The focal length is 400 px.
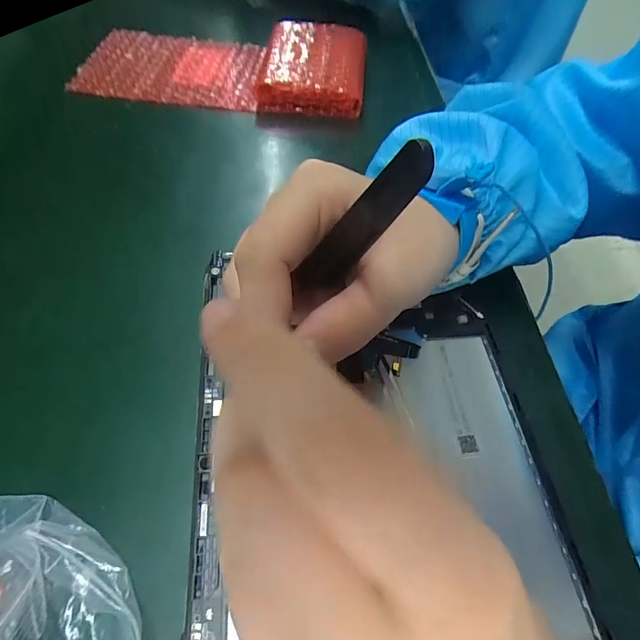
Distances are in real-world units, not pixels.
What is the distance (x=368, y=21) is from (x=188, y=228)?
1.348ft

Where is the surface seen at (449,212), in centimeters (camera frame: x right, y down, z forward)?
(5.3, -4.4, 16.6)

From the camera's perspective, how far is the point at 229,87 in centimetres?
37.8

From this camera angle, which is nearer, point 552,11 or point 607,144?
point 607,144

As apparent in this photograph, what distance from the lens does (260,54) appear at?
416mm

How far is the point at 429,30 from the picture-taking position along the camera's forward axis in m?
0.565

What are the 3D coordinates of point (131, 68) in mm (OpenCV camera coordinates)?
(-183, -244, 391)

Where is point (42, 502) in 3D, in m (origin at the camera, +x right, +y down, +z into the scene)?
(-0.122, 0.080, 0.178)

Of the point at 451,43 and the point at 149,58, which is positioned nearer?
the point at 149,58

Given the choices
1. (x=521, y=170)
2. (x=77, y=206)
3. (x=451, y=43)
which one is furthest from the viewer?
(x=451, y=43)

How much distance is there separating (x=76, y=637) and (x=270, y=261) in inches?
6.53

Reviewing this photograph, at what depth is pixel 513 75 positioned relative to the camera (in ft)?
2.010

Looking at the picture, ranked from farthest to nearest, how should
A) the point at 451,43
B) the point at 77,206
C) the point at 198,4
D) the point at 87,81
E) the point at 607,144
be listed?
the point at 451,43 → the point at 198,4 → the point at 87,81 → the point at 77,206 → the point at 607,144

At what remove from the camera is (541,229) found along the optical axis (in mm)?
205

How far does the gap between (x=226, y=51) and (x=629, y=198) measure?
0.388m

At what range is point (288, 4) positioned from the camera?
0.562 meters

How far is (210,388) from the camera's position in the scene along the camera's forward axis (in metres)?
0.189

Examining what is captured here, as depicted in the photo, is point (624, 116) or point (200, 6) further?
point (200, 6)

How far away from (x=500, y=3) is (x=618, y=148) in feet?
1.573

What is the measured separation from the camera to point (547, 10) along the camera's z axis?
57.9 centimetres

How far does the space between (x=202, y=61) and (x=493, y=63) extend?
17.13 inches

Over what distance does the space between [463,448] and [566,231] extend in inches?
4.83

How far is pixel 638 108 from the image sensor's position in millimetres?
211
